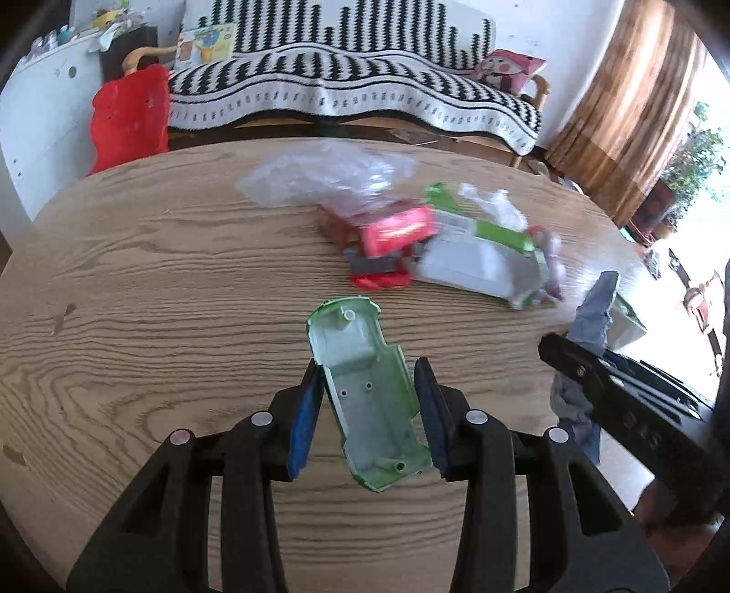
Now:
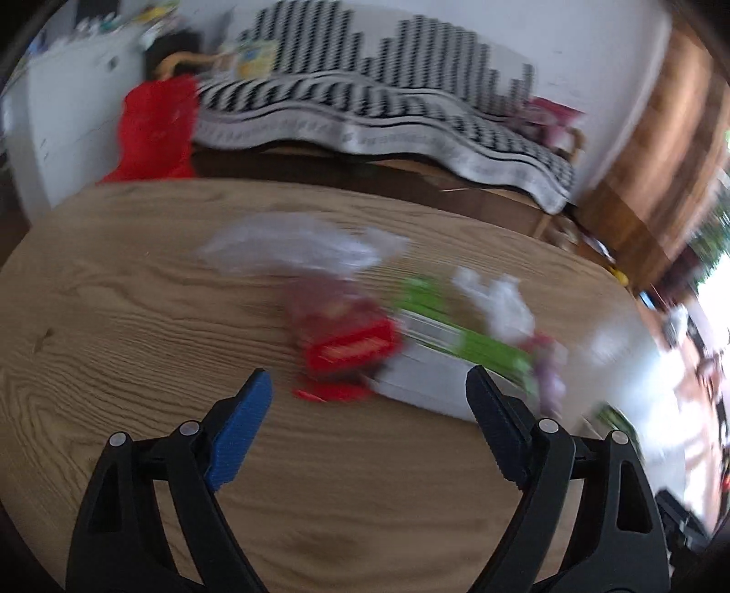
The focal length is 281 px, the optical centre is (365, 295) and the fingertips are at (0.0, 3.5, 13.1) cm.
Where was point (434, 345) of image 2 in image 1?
[459, 231]
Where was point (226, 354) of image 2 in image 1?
[276, 271]
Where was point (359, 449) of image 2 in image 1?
[415, 328]
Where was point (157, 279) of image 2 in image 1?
[186, 227]
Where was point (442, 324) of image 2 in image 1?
[461, 216]
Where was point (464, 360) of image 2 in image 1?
[487, 240]
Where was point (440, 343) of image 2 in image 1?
[462, 230]
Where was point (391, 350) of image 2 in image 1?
[430, 231]
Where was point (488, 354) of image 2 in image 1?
[504, 238]
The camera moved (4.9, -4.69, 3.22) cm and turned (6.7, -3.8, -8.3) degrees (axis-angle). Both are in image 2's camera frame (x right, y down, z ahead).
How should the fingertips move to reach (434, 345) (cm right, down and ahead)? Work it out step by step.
Match in image 1: (459, 231)
Lens distortion: too large to triangulate
Depth by eye: about 17.5 cm
Right of the camera = (x - centre x) * depth / focal length = (434 - 365) * 17.5 / 281 = 4.3 cm
Down from the camera = (y - centre y) * depth / focal length = (345 - 295) * 17.5 / 281 = 3.1 cm
From the fingertips = (right, down, depth) - fingertips = (4.3, 3.1, 17.5) - (0.0, 3.5, 13.1) = (4.3, -0.4, 4.4) cm
Would the fingertips close on that exact spot? no
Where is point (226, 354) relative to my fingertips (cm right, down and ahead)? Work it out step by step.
Match in image 1: (276, 271)
Lens distortion: too large to triangulate
Depth by eye: about 18.8 cm
Right of the camera: about -10.4 cm
Down from the camera: about 4.4 cm
From the fingertips = (right, down, depth) - fingertips = (-10.4, 4.4, 18.8) - (0.0, 3.5, 13.1) = (-10.4, 0.9, 5.7) cm
Would the fingertips close on that exact spot? no
